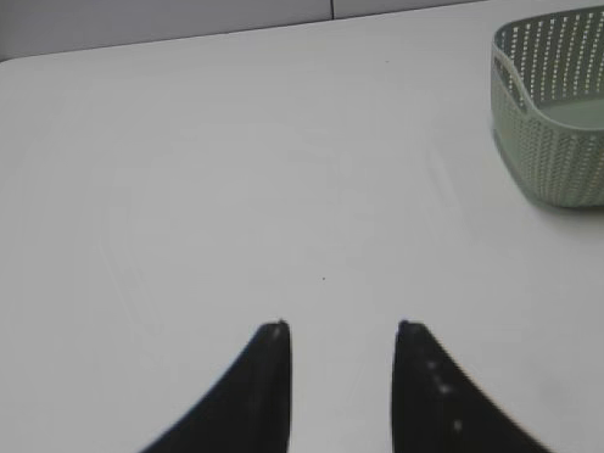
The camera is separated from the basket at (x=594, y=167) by 39.0 centimeters.
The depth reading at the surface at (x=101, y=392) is 36.8 centimeters.
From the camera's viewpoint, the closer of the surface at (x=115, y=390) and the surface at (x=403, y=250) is the surface at (x=115, y=390).
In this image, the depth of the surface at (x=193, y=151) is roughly 52.1 centimeters.
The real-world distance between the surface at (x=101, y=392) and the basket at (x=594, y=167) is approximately 34.2 centimeters.
